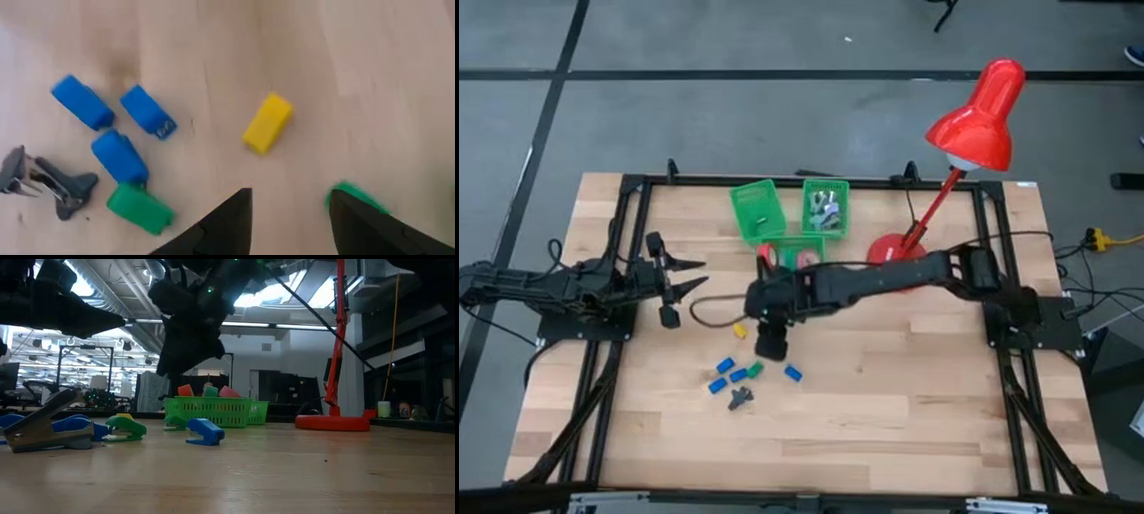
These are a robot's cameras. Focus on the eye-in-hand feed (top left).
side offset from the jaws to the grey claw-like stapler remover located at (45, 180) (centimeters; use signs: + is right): -16
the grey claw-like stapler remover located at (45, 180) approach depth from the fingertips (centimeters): 7
